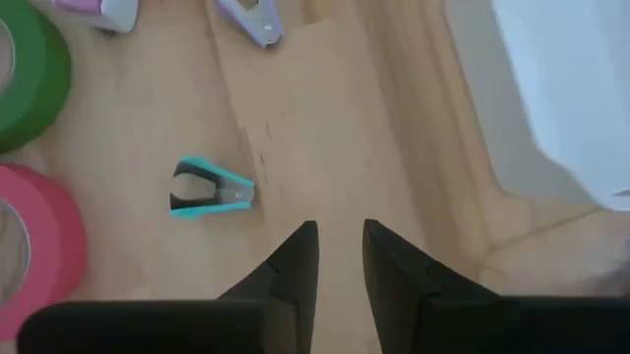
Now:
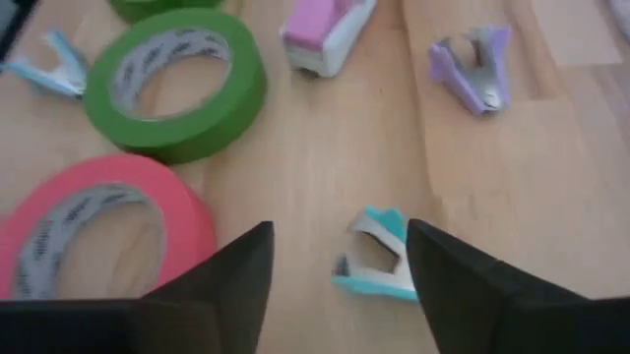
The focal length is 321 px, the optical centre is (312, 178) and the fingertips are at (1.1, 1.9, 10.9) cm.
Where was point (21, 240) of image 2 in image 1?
out of view
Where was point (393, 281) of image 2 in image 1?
[212, 203]
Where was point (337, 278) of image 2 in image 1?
[172, 211]
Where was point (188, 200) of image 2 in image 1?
[32, 187]
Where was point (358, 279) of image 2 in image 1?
[186, 210]
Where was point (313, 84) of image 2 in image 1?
[114, 40]
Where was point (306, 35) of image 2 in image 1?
[80, 4]
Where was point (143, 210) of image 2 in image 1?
out of view
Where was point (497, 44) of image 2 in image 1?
out of view
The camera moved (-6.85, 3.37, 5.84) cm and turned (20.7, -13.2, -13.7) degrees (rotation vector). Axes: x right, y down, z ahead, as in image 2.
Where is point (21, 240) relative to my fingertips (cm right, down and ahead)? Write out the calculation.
Match in image 1: out of view, so can't triangulate
Depth by eye ≈ 17.1 cm
Right of the camera ≈ -15.7 cm
Down from the camera ≈ 3.3 cm
Offset = (right, down, depth) - fingertips = (-15.7, 3.3, 17.1) - (1.1, 1.9, 10.9) = (-16.8, 1.4, 6.2) cm
Would the fingertips close on that exact spot? no
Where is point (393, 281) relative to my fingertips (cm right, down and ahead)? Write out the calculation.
Match in image 1: (212, 203)
Lens distortion: small
With the camera's turn undone = (212, 203) rotated by (-20.7, 13.2, 13.7) degrees = (267, 306)
Disparity in x = 267 - 393 = -126 px
Pixels from centre = 267 - 312 = -45 px
Depth = (focal length × move right - pixels from centre × move ahead) / disparity = (321 × (-6.85) - (-45) × 5.84) / (-126) = (-2198.85 - (-262.8)) / (-126) = -1936.05 / (-126) = 15.4 cm
Right of the camera = (x - centre x) × depth / focal length = (393 - 312) × 15.4 / 321 = 3.9 cm
Down from the camera = (y - centre y) × depth / focal length = (281 - 178) × 15.4 / 321 = 4.9 cm
Offset = (right, down, depth) - fingertips = (3.9, 4.9, 15.4) - (1.1, 1.9, 10.9) = (2.8, 3.0, 4.5) cm
Would the fingertips close on that exact spot? no
